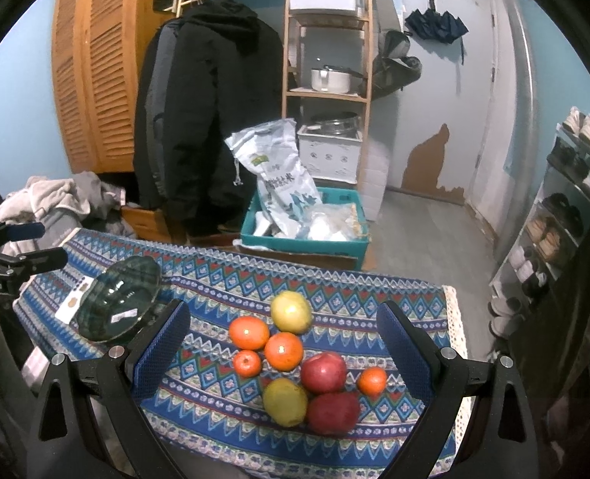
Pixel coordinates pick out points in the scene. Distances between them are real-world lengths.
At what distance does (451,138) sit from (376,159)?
785mm

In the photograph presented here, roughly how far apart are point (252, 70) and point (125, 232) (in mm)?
950

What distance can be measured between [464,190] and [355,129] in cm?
127.1

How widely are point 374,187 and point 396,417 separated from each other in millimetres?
1086

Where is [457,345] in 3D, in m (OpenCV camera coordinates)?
(0.307, 0.199, 0.337)

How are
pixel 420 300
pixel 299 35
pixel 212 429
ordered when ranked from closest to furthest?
pixel 212 429, pixel 420 300, pixel 299 35

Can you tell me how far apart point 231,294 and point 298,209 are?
12.84 inches

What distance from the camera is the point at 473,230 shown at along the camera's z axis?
1289 mm

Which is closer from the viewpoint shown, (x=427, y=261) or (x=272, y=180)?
(x=272, y=180)

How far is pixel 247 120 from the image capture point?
25.63 inches

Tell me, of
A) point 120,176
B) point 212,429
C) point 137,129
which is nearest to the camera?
point 212,429

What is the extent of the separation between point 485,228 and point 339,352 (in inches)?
62.43

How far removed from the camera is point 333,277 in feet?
1.575

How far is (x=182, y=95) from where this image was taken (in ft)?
1.762

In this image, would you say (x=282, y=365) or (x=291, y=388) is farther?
(x=282, y=365)

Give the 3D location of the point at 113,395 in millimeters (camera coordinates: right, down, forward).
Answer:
(-54, 48, 44)

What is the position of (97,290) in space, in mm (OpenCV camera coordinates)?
(-461, 123, 405)

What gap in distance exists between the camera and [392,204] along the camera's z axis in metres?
1.490

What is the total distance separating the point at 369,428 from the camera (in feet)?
0.859

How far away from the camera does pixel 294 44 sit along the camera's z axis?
78.4 centimetres

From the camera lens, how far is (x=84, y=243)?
52.9 cm

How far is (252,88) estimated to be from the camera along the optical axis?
25.31 inches

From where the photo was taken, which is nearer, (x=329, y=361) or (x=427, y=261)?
(x=329, y=361)
